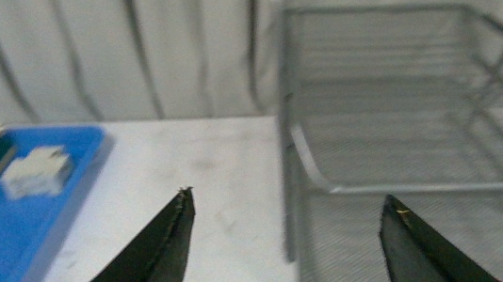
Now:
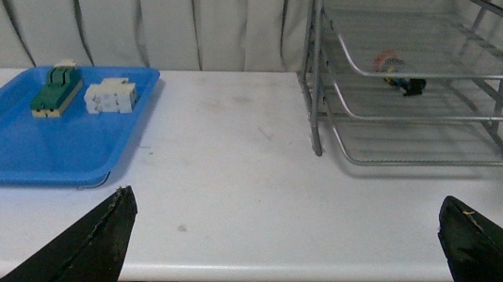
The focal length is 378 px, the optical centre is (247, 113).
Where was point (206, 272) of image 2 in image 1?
out of view
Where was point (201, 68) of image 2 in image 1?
[161, 116]
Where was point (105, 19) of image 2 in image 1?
[35, 72]
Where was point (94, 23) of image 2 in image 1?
[23, 77]
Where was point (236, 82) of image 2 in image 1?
[201, 136]
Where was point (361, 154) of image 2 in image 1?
[347, 257]
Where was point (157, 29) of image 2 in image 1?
[99, 80]
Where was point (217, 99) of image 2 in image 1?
[173, 165]
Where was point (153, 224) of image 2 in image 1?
out of view
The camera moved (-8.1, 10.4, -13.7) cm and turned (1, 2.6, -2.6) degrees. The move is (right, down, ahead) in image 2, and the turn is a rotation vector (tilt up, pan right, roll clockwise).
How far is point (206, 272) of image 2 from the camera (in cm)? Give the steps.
Same point in image 1: out of view, so can't triangulate
Estimated depth: about 37.5 cm
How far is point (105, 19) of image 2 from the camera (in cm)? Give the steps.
Same point in image 1: (35, 72)
Lens distortion: small
With the camera's turn undone = (35, 72) rotated by (-1, -2.6, 2.6) degrees = (14, 67)
Disparity in x = 14 - 105 = -91 px
Pixels from centre = 14 - 247 = -233 px
Depth = (focal length * move right - pixels from centre * move ahead) / disparity = (378 * (-8.1) - (-233) * (-13.7)) / (-91) = (-3061.8 - 3192.1) / (-91) = -6253.9 / (-91) = 68.7 cm
